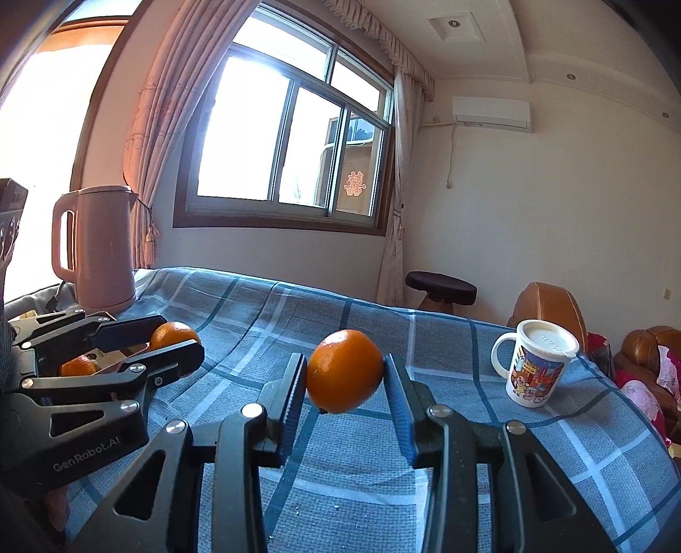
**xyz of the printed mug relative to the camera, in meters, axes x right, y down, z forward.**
(0.241, 0.066, 0.239)

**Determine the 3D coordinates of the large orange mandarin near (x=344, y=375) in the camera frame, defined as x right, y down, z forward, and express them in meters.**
(0.000, 0.035, 0.107)

